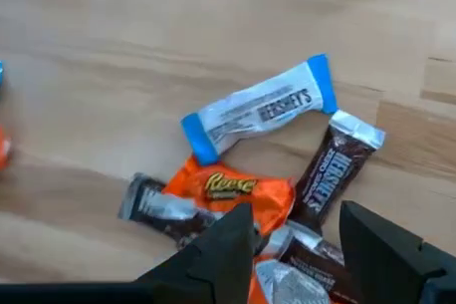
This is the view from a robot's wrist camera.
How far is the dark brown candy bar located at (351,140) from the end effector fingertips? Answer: Looks like 9.3 cm.
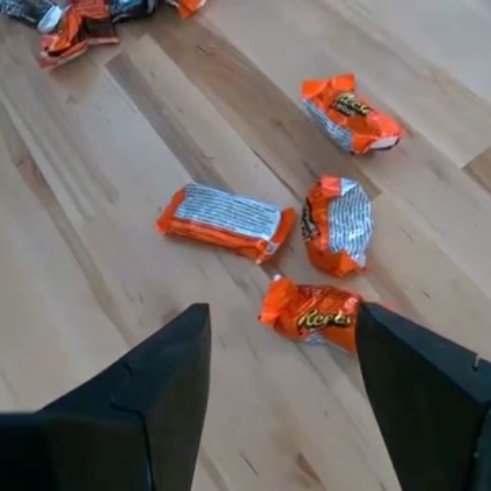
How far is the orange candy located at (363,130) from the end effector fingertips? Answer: Looks like 18.7 cm.
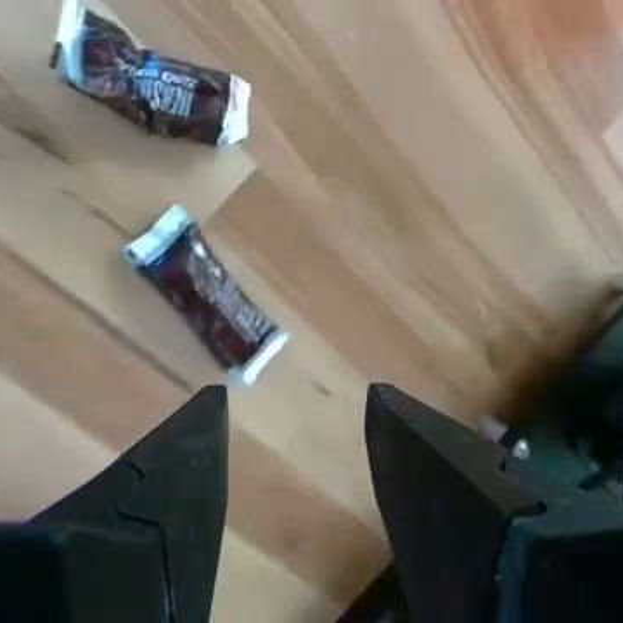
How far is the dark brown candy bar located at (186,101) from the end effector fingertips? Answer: Looks like 14.0 cm.
